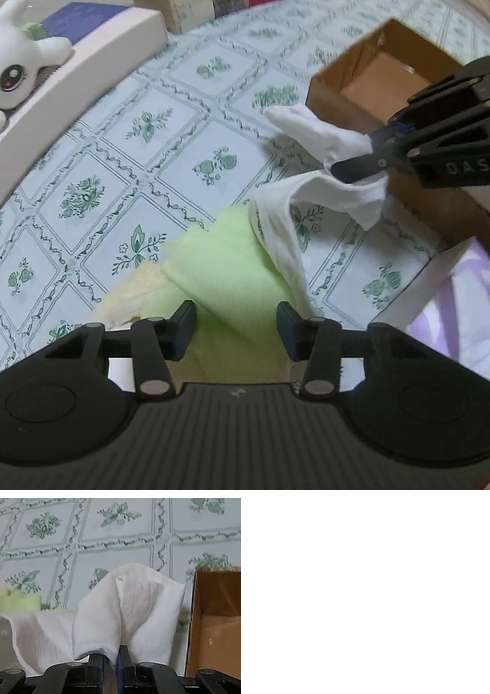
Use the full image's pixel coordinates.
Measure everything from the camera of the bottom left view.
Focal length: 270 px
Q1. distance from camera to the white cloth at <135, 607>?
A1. 14.8 cm

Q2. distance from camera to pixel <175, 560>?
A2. 25.2 cm

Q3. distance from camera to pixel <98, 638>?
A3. 12.6 cm

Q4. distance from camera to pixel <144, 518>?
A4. 28.6 cm

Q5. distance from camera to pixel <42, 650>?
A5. 14.6 cm

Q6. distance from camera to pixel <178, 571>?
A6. 24.6 cm

